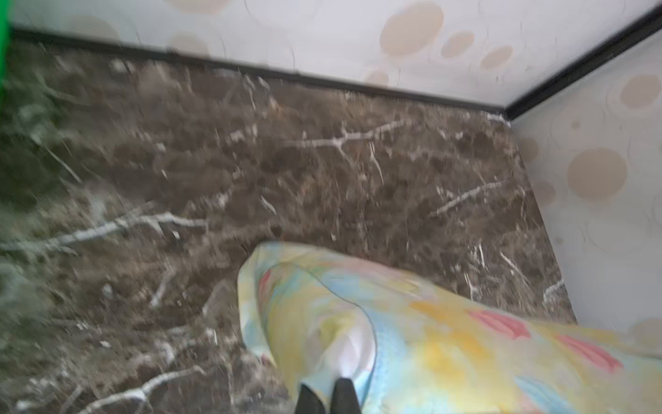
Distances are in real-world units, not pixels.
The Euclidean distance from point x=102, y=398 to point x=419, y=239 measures 45.3 centimeters.
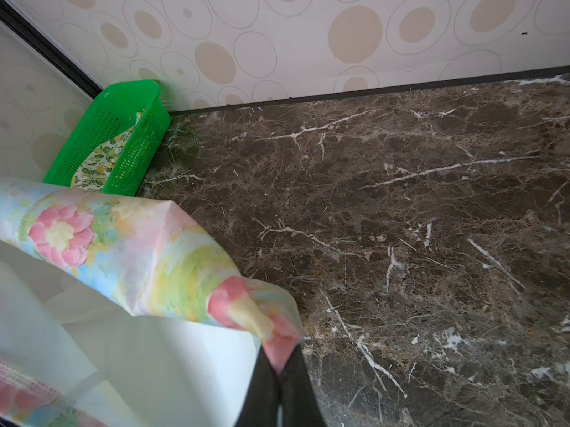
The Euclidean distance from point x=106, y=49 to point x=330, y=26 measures 57.4 centimeters.
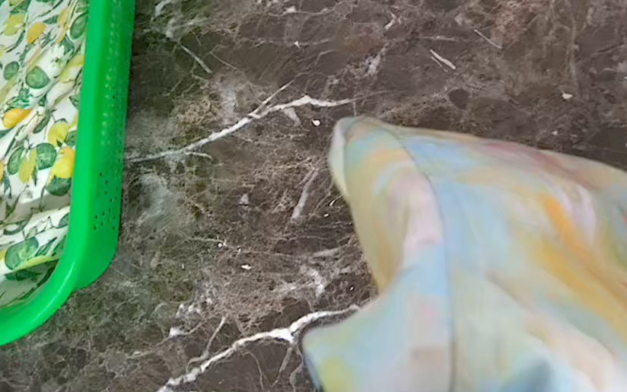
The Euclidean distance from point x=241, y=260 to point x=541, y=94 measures 27.1 centimeters.
